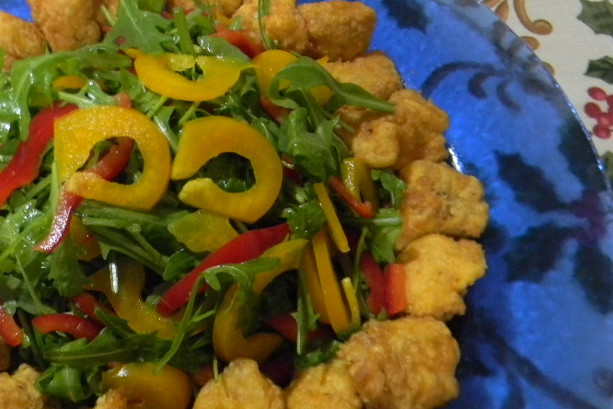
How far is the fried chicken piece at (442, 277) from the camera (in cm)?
30.8
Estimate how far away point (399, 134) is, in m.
0.316
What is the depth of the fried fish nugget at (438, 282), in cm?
30.8
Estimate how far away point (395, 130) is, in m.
0.316
